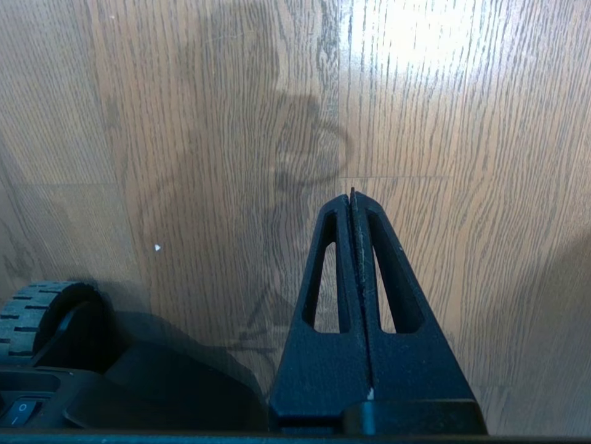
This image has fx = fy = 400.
I'd like to know the distance between the spot at (125,378) and the switch at pixel (22,412). (in centimetres) Format: JSON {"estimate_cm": 10.7}
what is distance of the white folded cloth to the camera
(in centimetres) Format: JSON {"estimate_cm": null}
